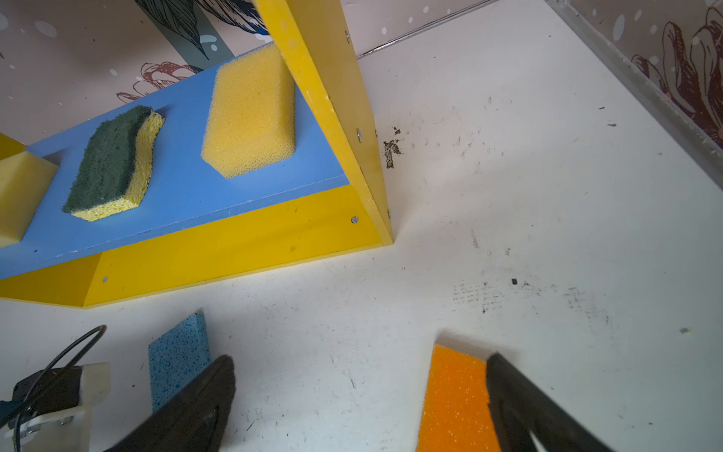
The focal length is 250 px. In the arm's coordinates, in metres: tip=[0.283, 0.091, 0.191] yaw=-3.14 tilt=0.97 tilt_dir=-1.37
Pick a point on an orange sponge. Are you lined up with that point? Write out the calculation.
Orange sponge: at (455, 426)
Going straight down, the gripper lands at: (412, 366)
Gap right in the picture ≈ 0.034 m
Gap up in the picture ≈ -0.039 m
Picture right, in the arm's axes = (cos(yaw), sin(yaw)) = (cos(-3.14), sin(-3.14)) = (-1.000, -0.002)
Picture up, in the arm's axes = (-sin(yaw), cos(yaw)) = (0.002, -1.000)
Move = gap right * picture right + gap up * picture up = 0.034 * (-1.000, -0.002) + (-0.039) * (0.002, -1.000) = (-0.034, 0.039) m
New position = tip + move = (0.283, 0.091) + (-0.034, 0.039) = (0.249, 0.130) m
Distance to move = sqrt((-0.034)^2 + 0.039^2) = 0.052 m
Lined up (within 0.02 m)? 0.052 >= 0.02, so no
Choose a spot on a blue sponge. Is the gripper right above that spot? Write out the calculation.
Blue sponge: at (179, 355)
Going straight down, the gripper lands at: (412, 366)
Gap right in the picture ≈ -0.284 m
Gap up in the picture ≈ 0.007 m
Picture right, in the arm's axes = (cos(yaw), sin(yaw)) = (cos(-3.14), sin(-3.14)) = (-1.000, -0.002)
Picture up, in the arm's axes = (-sin(yaw), cos(yaw)) = (0.002, -1.000)
Move = gap right * picture right + gap up * picture up = -0.284 * (-1.000, -0.002) + 0.007 * (0.002, -1.000) = (0.284, -0.006) m
New position = tip + move = (0.283, 0.091) + (0.284, -0.006) = (0.567, 0.085) m
Distance to move = sqrt(0.284^2 + (-0.006)^2) = 0.284 m
Lined up (within 0.02 m)? 0.284 >= 0.02, so no
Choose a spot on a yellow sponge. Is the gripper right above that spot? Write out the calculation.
Yellow sponge: at (249, 127)
Going straight down, the gripper lands at: (412, 366)
Gap right in the picture ≈ -0.093 m
Gap up in the picture ≈ 0.150 m
Picture right, in the arm's axes = (cos(yaw), sin(yaw)) = (cos(-3.14), sin(-3.14)) = (-1.000, -0.002)
Picture up, in the arm's axes = (-sin(yaw), cos(yaw)) = (0.002, -1.000)
Move = gap right * picture right + gap up * picture up = -0.093 * (-1.000, -0.002) + 0.150 * (0.002, -1.000) = (0.093, -0.150) m
New position = tip + move = (0.283, 0.091) + (0.093, -0.150) = (0.376, -0.059) m
Distance to move = sqrt(0.093^2 + (-0.150)^2) = 0.176 m
Lined up (within 0.02 m)? 0.176 >= 0.02, so no
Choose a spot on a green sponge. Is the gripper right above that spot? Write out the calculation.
Green sponge: at (109, 187)
Going straight down, the gripper lands at: (412, 366)
Gap right in the picture ≈ -0.242 m
Gap up in the picture ≈ 0.130 m
Picture right, in the arm's axes = (cos(yaw), sin(yaw)) = (cos(-3.14), sin(-3.14)) = (-1.000, -0.002)
Picture up, in the arm's axes = (-sin(yaw), cos(yaw)) = (0.002, -1.000)
Move = gap right * picture right + gap up * picture up = -0.242 * (-1.000, -0.002) + 0.130 * (0.002, -1.000) = (0.242, -0.130) m
New position = tip + move = (0.283, 0.091) + (0.242, -0.130) = (0.525, -0.039) m
Distance to move = sqrt(0.242^2 + (-0.130)^2) = 0.275 m
Lined up (within 0.02 m)? 0.275 >= 0.02, so no
